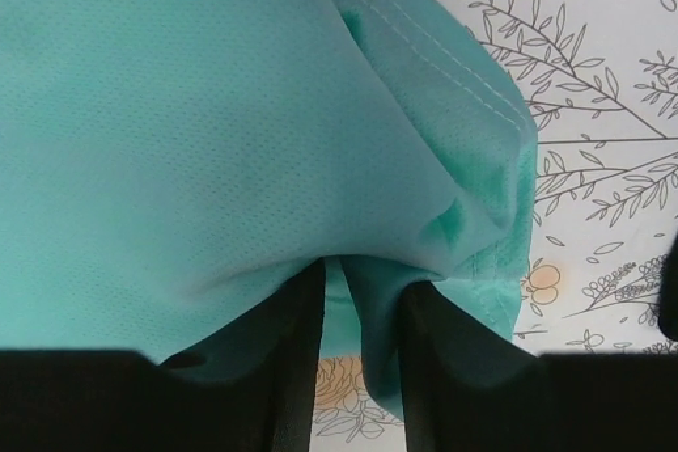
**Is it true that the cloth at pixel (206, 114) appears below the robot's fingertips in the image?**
no

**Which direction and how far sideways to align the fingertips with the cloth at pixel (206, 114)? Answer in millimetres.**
left by 32

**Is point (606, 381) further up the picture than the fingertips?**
no

